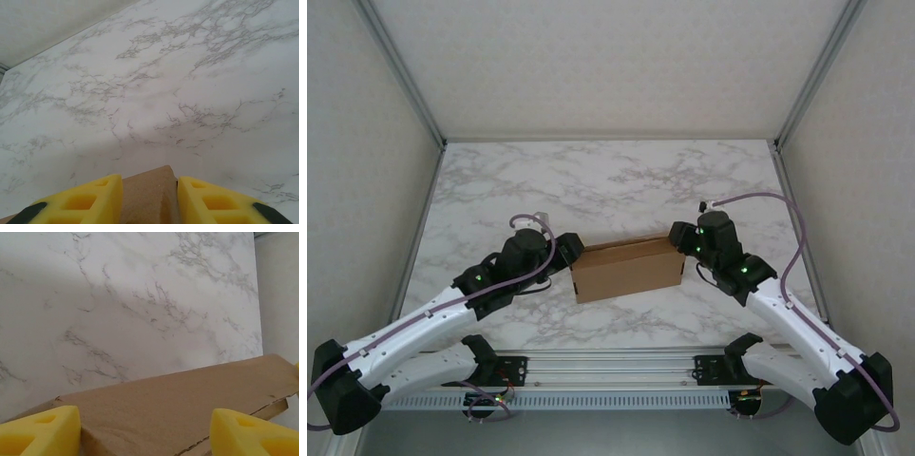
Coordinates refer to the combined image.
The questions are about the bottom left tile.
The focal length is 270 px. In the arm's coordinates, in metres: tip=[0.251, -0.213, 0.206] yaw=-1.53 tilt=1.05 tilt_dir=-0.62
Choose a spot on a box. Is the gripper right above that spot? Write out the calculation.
Box: at (172, 407)
Spot straight below the gripper: (106, 417)
Offset right in the image ≈ 0.041 m
Offset up in the image ≈ 0.004 m
Image right, in the arm's axes = (cos(yaw), sin(yaw)) = (cos(-1.53), sin(-1.53)) = (0.041, -0.999)
Image up, in the arm's axes = (-sin(yaw), cos(yaw)) = (0.999, 0.041)
Move = offset right * image right + offset up * image up = 0.041 * (0.041, -0.999) + 0.004 * (0.999, 0.041) = (0.006, -0.041) m
New position = tip + move = (0.251, -0.213) + (0.006, -0.041) = (0.257, -0.254) m
Length of the move = sqrt(0.006^2 + (-0.041)^2) = 0.041 m
Lined up (within 0.02 m)? 0.041 >= 0.02, so no
